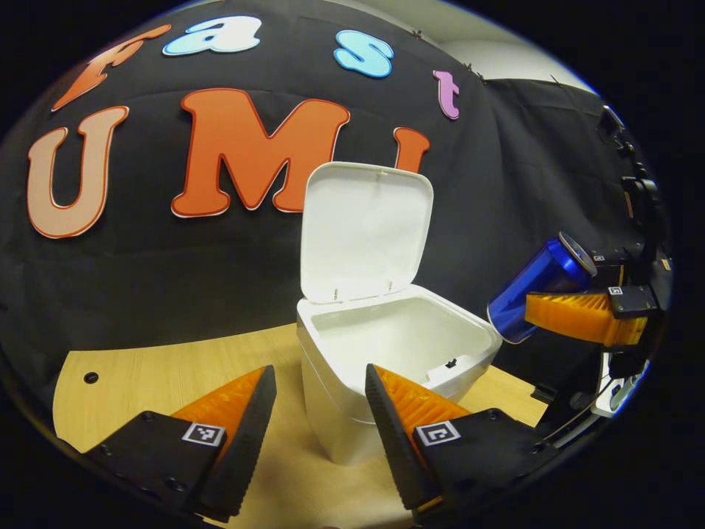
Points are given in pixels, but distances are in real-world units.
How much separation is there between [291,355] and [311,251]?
40.1 cm

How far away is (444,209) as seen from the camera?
0.757 m

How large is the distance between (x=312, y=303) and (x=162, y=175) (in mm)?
382

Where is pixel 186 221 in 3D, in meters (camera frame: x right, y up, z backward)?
(-0.318, 0.098, -0.362)

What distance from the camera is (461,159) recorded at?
0.733m

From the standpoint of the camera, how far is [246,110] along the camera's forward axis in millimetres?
333

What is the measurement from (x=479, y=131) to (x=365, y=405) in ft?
3.484

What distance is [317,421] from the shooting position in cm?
29.0

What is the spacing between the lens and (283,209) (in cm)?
48.8

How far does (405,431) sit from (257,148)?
0.520m

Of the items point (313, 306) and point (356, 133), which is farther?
point (356, 133)

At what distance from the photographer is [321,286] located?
1.026ft

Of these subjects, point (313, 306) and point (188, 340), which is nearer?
point (313, 306)

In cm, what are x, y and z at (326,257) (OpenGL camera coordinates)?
(-3.4, 1.0, -30.0)

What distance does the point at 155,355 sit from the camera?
38.9 centimetres

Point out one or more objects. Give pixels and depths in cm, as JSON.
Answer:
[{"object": "light wooden desktop", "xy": [157, 382], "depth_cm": 32.8}, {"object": "black cloth wall", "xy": [157, 279], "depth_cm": 35.6}, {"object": "white plastic desktop garbage bin", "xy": [355, 411], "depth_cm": 16.2}]

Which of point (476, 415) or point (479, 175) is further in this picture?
point (479, 175)

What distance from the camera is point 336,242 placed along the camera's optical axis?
0.978ft
